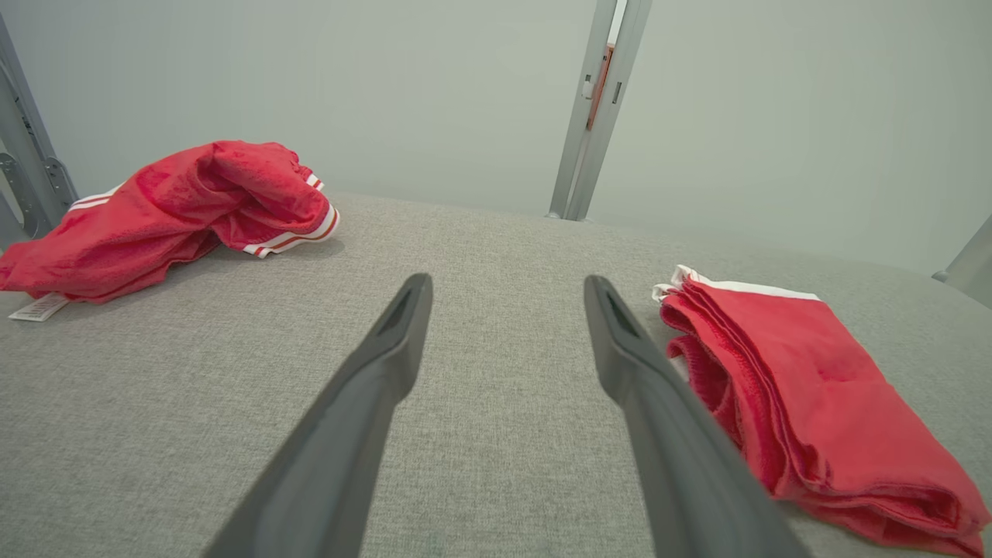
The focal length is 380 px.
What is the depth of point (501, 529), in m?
0.17
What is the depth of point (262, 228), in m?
0.30
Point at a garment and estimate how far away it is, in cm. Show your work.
Location: (229, 192)
Edges: (145, 166), (172, 263)
Span in pixels = sqrt((172 - 145)^2 + (263 - 166)^2) = 101 px
Actual span: about 6.9 cm
Depth = focal length * actual span / span in pixels = 380 * 6.9 / 101 = 26.0 cm
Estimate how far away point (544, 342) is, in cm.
26.1
